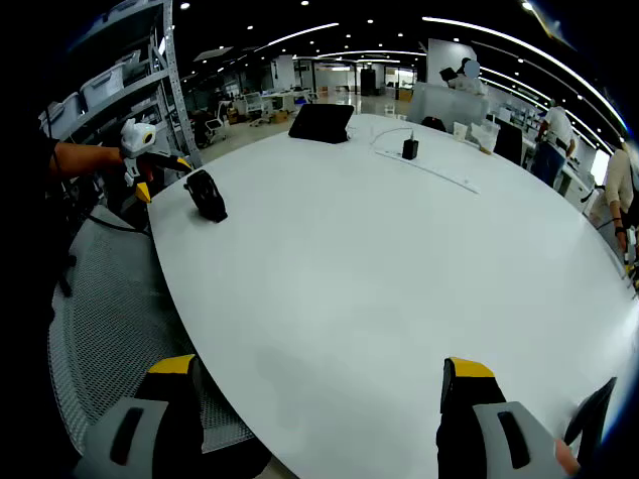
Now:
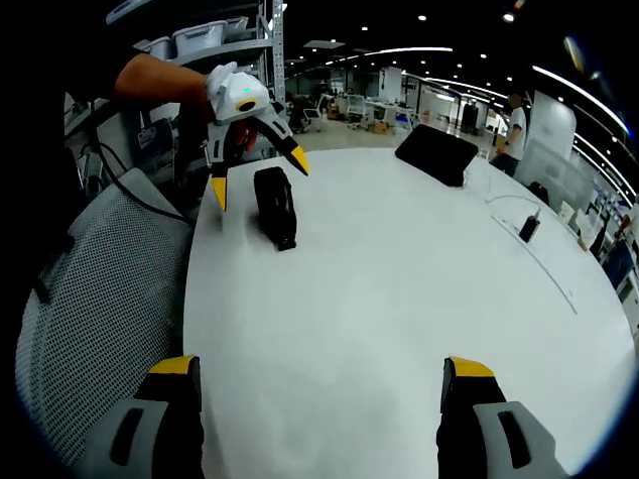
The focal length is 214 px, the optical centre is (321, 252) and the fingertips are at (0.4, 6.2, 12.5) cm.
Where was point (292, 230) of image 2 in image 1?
[222, 207]
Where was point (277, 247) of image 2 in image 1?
[215, 222]
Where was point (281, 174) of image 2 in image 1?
[204, 173]
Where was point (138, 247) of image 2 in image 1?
[119, 253]
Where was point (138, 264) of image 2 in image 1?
[122, 263]
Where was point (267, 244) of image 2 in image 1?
[207, 222]
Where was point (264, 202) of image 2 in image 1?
[198, 196]
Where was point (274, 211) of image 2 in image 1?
[206, 198]
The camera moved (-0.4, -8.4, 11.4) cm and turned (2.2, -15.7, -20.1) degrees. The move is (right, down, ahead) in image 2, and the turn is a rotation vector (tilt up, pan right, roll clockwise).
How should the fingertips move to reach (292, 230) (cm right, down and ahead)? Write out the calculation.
Match in image 1: (222, 207)
Lens distortion: too large to triangulate
Estimated depth ≈ 27.4 cm
Right of the camera = (x − centre x) × depth / focal length = (292 − 321) × 27.4 / 214 = -3.7 cm
Down from the camera = (y − centre y) × depth / focal length = (230 − 252) × 27.4 / 214 = -2.8 cm
Offset = (right, down, depth) − fingertips = (-3.7, -2.8, 27.4) − (0.4, 6.2, 12.5) = (-4.1, -9.0, 14.9) cm
Between the fingers? no
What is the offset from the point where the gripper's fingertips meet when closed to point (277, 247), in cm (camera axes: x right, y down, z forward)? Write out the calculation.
Match in image 1: (215, 222)
Lens distortion: too large to triangulate
Estimated depth ≈ 26.5 cm
Right of the camera = (x − centre x) × depth / focal length = (277 − 321) × 26.5 / 214 = -5.4 cm
Down from the camera = (y − centre y) × depth / focal length = (247 − 252) × 26.5 / 214 = -0.6 cm
Offset = (right, down, depth) − fingertips = (-5.4, -0.6, 26.5) − (0.4, 6.2, 12.5) = (-5.8, -6.8, 14.0) cm
Between the fingers? no
